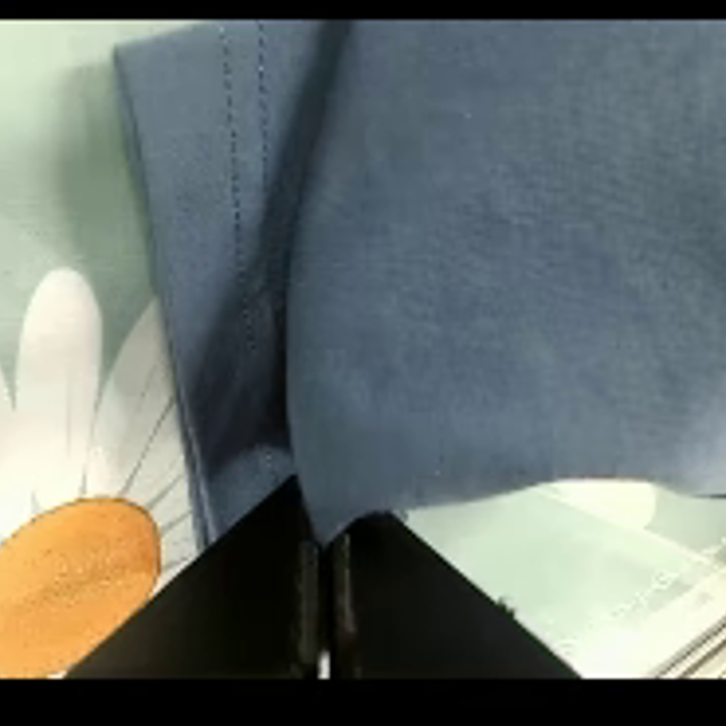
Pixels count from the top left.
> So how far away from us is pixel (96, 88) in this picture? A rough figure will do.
Roughly 0.13m.
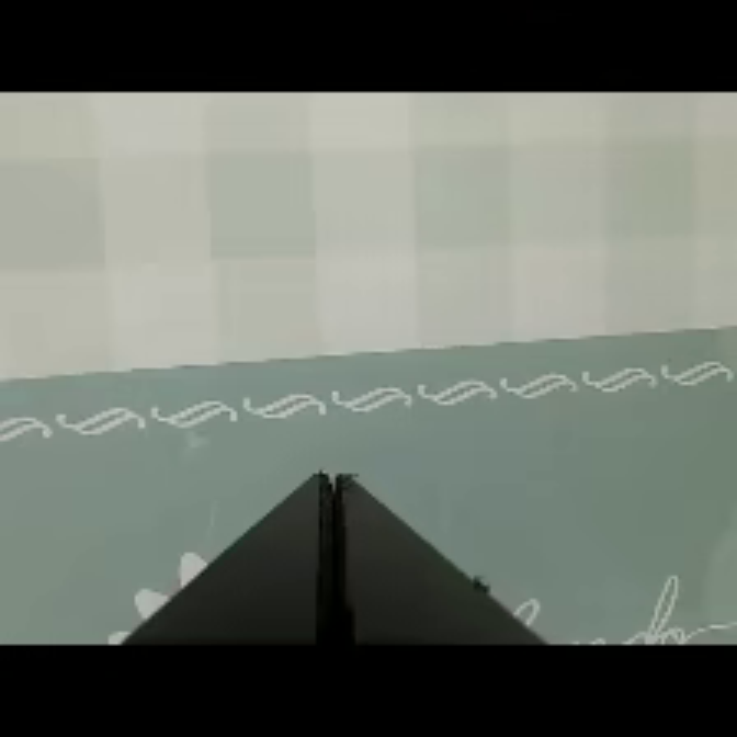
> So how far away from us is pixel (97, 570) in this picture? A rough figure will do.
Roughly 0.31m.
